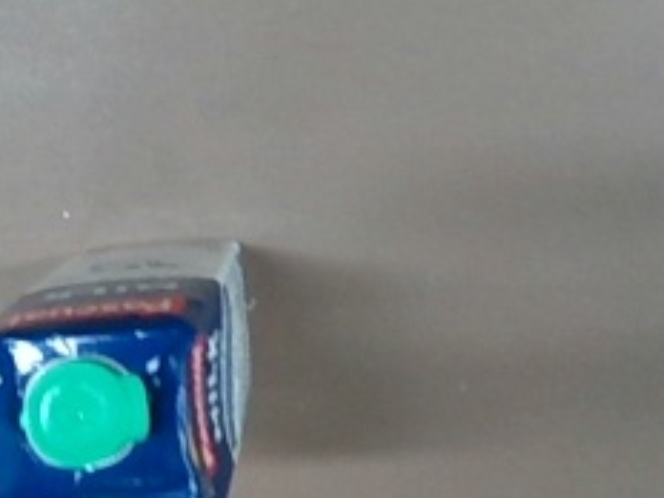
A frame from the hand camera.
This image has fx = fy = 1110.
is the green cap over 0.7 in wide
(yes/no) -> Yes.
